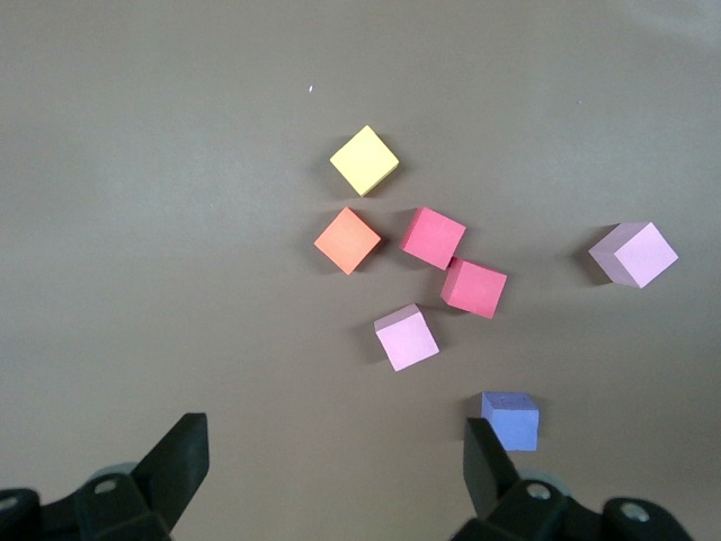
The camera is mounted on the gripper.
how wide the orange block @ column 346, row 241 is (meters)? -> Approx. 0.058 m.
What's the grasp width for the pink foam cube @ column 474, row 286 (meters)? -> Approx. 0.072 m.
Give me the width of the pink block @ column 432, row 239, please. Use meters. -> Approx. 0.064 m.
